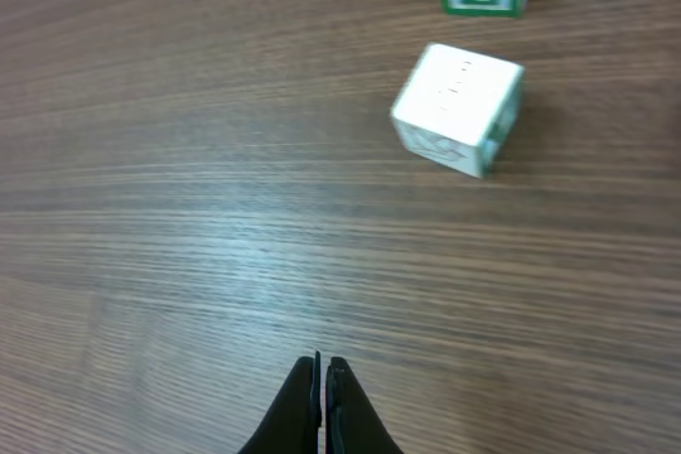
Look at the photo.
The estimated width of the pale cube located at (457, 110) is 4.3 cm.
